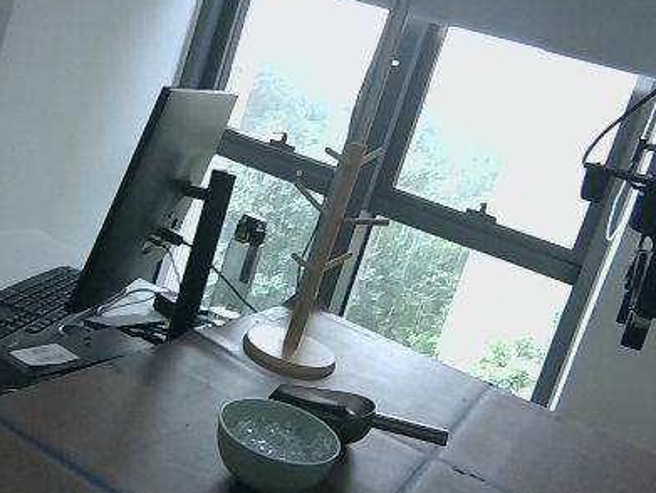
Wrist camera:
Q: Of point (237,470) and point (406,376), which one is farther from the camera? Answer in JSON.
A: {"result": "point (406,376)"}
Q: Of point (287,383) and point (78,14), which one is farther from the camera? Answer in JSON.
A: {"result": "point (78,14)"}
Q: Of point (27,428) and point (76,89), which one is farther from the camera? Answer in JSON.
A: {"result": "point (76,89)"}
Q: How far away does point (15,485) sit from the point where this was shot in cm? Answer in JSON.
A: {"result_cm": 69.8}
